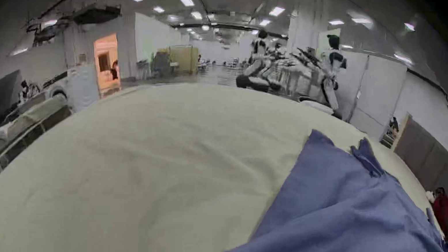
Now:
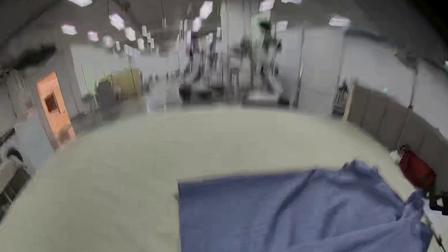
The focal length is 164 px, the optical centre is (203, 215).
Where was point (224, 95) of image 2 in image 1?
[279, 94]
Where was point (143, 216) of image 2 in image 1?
[224, 145]
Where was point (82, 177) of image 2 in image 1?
[146, 109]
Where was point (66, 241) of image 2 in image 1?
[120, 149]
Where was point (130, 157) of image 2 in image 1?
[201, 105]
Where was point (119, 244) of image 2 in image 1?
[195, 159]
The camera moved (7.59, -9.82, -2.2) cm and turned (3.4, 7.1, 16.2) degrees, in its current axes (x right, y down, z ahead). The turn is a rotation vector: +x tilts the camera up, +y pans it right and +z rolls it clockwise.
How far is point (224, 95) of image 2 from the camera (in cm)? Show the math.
In image 1: (279, 94)
Lens distortion: too large to triangulate
Depth by eye ≈ 359.7 cm
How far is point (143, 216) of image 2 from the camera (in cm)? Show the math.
In image 1: (224, 145)
Lens distortion: too large to triangulate
Depth by eye ≈ 27.1 cm
